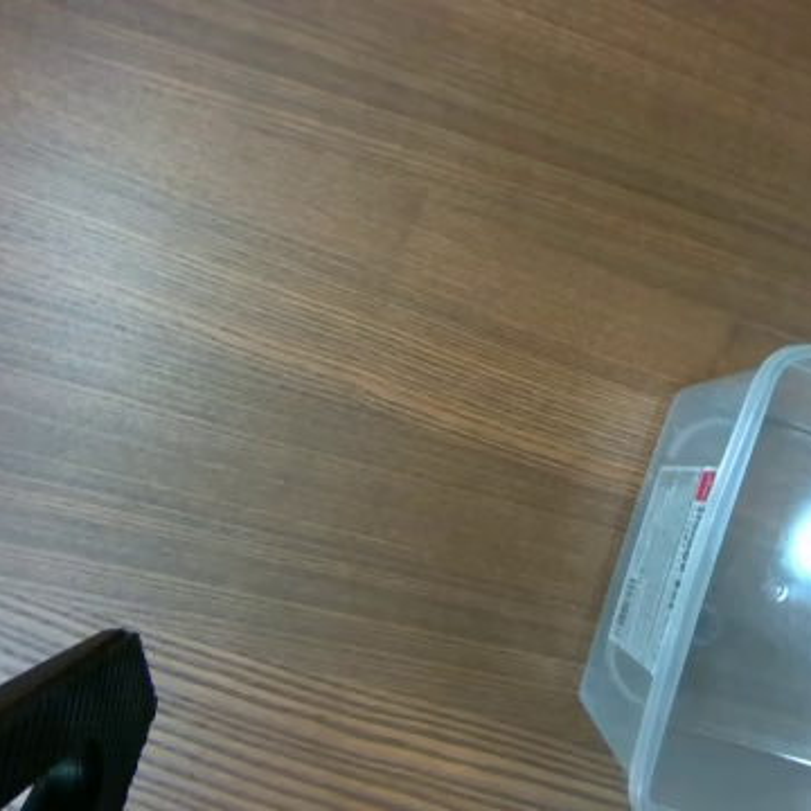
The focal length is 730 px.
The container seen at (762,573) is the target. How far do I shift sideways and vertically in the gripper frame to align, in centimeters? right by 13.2 centimeters, down by 16.5 centimeters
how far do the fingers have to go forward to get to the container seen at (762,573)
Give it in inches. ~8.8 inches
